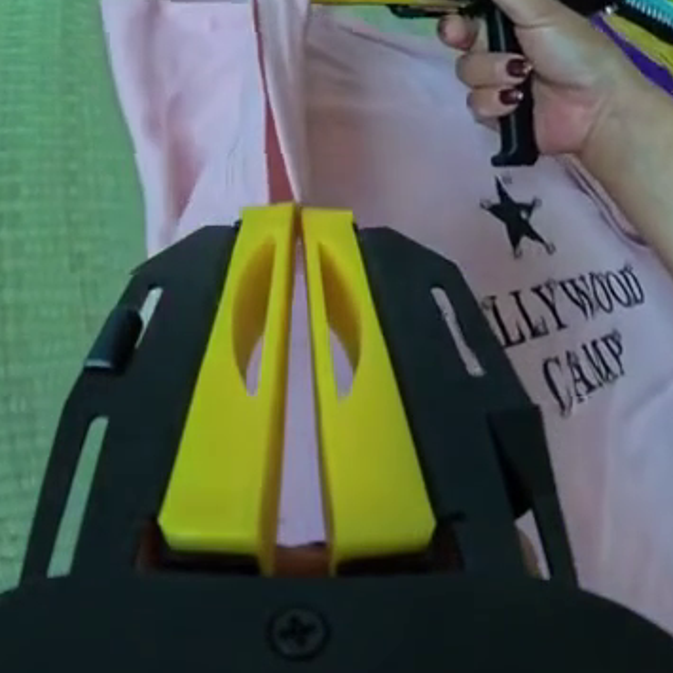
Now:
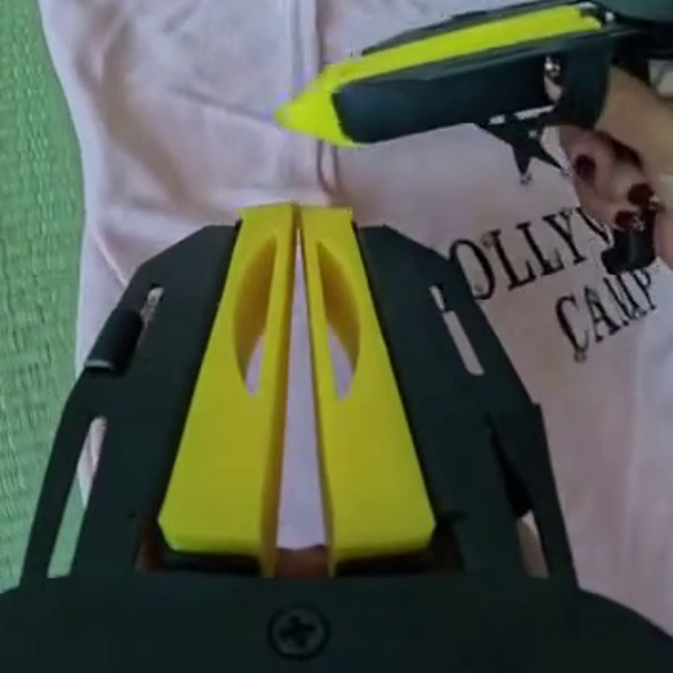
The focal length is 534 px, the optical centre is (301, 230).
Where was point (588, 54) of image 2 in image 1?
moved
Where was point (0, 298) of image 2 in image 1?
[71, 320]
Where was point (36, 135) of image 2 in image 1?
[105, 173]
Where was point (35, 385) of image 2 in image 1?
hidden
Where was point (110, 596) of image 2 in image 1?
on the gripper
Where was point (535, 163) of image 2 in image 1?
[526, 242]
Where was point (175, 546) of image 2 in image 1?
on the gripper
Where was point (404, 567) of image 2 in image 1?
on the gripper
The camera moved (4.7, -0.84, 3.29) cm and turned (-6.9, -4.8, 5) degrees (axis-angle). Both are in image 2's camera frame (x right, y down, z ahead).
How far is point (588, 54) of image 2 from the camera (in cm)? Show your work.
Same point in image 1: it moved, so can't triangulate
Depth ≈ 13.4 cm
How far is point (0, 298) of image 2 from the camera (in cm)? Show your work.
Same point in image 1: (71, 320)
Lens distortion: too large to triangulate
Depth ≈ 21.0 cm
